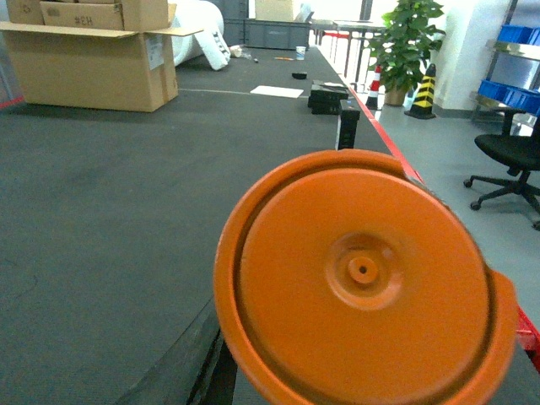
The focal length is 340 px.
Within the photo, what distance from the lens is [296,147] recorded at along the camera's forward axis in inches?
37.93

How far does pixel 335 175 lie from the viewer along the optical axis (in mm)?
68

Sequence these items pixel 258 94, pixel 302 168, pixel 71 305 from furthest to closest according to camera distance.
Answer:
pixel 258 94 → pixel 71 305 → pixel 302 168

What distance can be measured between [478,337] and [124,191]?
2.377 ft

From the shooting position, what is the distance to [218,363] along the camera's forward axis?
0.072 metres

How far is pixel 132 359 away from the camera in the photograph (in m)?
0.376

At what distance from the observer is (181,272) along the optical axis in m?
0.499

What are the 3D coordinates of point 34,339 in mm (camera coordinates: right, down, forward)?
(-281, 150, 392)

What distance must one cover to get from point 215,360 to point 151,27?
4.132 ft

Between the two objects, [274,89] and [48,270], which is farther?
[274,89]

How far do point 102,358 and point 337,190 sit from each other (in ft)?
1.336

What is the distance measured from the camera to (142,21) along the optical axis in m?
1.032

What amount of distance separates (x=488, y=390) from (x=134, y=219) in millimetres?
621

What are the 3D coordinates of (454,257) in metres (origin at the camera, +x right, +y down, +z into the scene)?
(0.036, 0.010, 0.069)

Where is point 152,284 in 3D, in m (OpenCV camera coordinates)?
(-0.174, 0.104, 0.474)

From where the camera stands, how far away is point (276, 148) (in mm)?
950

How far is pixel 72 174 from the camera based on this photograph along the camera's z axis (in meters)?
0.754

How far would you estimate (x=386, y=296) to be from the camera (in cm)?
7.2

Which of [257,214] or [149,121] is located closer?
[257,214]

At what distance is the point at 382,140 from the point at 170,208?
684 mm

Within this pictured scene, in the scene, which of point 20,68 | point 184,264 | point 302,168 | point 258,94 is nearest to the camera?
point 302,168

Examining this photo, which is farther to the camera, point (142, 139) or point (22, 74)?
point (22, 74)

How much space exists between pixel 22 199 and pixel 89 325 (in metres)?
0.394
